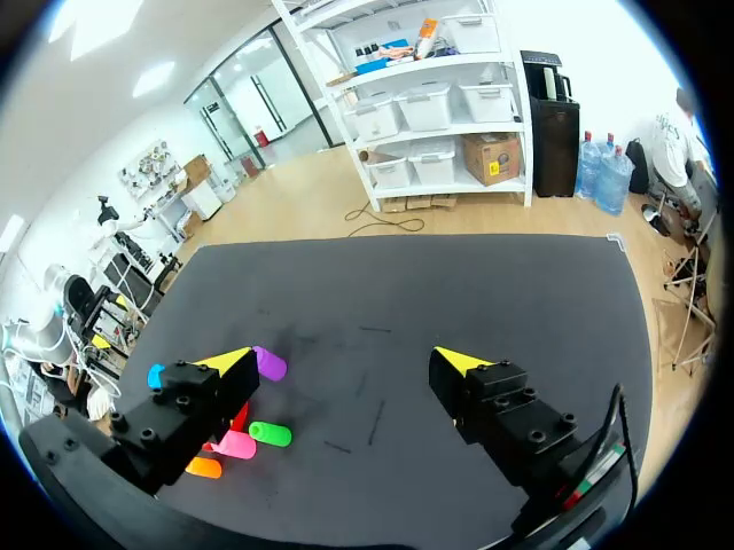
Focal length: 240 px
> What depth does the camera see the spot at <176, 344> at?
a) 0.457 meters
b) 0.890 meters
a
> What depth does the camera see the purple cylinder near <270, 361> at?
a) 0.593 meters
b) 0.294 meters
b
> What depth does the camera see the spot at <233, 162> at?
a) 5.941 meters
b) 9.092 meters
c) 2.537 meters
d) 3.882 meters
d
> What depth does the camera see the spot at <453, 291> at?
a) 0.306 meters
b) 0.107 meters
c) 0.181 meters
a
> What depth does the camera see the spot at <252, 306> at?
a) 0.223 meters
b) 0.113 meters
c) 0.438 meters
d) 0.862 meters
c
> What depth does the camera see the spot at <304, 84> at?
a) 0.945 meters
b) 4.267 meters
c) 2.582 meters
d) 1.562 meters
c
